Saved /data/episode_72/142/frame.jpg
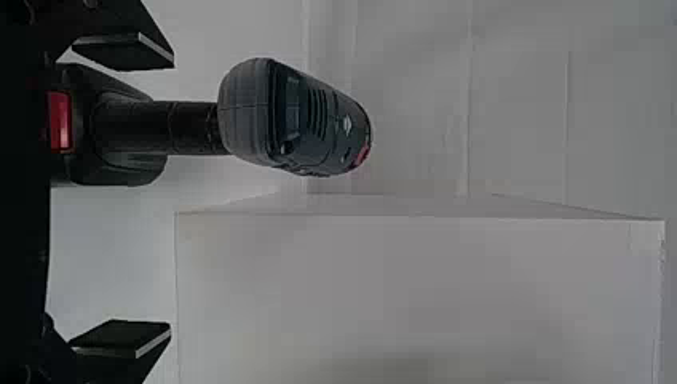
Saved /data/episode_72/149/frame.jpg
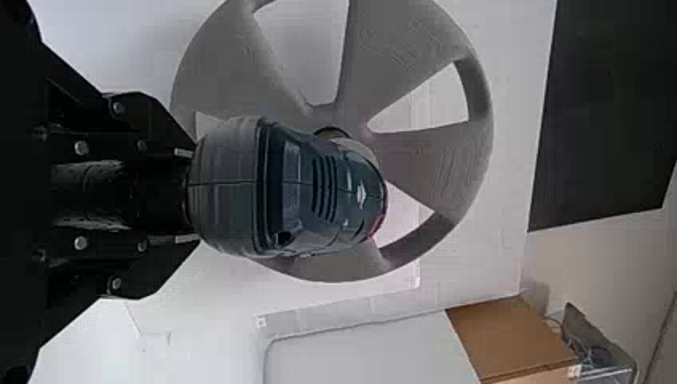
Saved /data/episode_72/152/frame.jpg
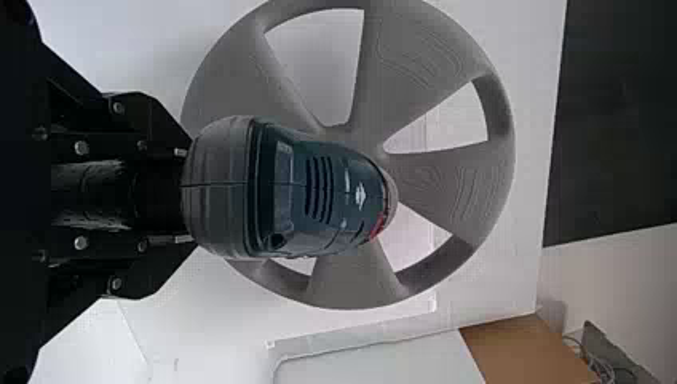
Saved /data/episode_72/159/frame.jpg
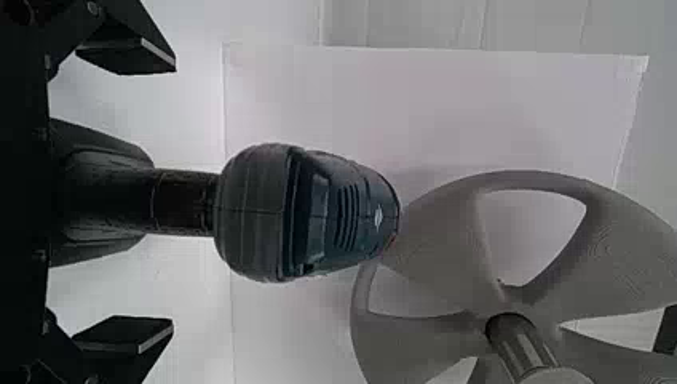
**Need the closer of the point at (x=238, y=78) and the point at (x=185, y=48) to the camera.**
The point at (x=185, y=48)

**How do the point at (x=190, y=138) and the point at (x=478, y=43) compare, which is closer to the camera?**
The point at (x=190, y=138)

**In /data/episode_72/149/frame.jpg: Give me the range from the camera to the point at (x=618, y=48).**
About 1025 millimetres

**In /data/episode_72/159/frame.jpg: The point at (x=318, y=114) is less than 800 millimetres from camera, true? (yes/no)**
Yes

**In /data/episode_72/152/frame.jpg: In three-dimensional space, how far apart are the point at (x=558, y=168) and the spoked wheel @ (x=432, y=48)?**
About 1082 millimetres

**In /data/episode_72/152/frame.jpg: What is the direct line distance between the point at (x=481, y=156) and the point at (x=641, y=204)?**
About 1345 millimetres

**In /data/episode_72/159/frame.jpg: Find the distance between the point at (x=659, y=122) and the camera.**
About 832 millimetres

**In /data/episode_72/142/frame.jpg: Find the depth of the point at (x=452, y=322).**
About 289 millimetres

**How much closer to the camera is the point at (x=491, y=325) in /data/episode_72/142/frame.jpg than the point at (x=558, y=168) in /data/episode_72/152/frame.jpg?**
827 millimetres

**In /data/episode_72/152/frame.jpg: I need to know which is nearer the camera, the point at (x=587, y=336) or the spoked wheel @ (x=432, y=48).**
The spoked wheel @ (x=432, y=48)

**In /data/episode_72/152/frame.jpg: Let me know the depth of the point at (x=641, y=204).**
About 1220 millimetres

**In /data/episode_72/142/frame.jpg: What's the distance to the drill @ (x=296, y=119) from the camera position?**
About 138 millimetres

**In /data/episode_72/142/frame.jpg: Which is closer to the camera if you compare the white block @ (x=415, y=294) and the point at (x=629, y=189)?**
The white block @ (x=415, y=294)

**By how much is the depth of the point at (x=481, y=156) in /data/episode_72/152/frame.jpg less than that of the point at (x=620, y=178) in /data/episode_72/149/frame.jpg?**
946 millimetres

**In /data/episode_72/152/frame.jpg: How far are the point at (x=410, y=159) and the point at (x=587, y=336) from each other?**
About 1500 millimetres

